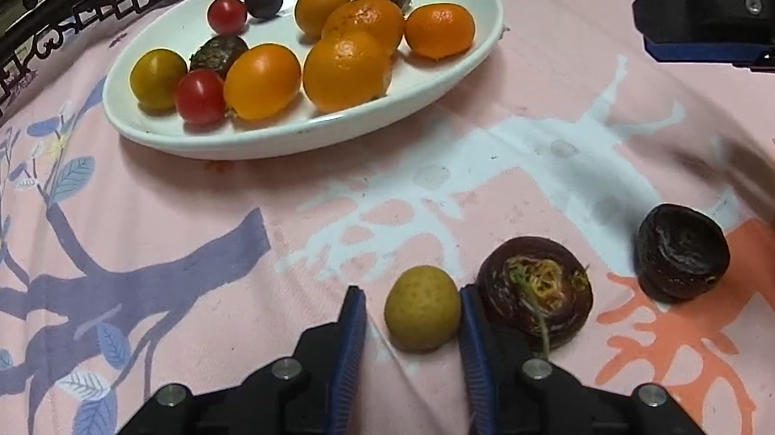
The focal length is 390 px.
In a Cartesian frame with y pointing up over the image, would subtracting the y of the red tomato seen at x=200, y=103 from the y of the small yellow fruit seen at x=421, y=305 give a negative or positive number? Negative
If the image were flipped left-to-right, on which side of the red tomato seen at x=200, y=103 would the dark fruit seen at x=681, y=250 be, left or right? Left
To spot the dark fruit seen at x=681, y=250 near the end of an edge-to-edge sweep of the photo, should the sweep begin at the right or left edge? Left
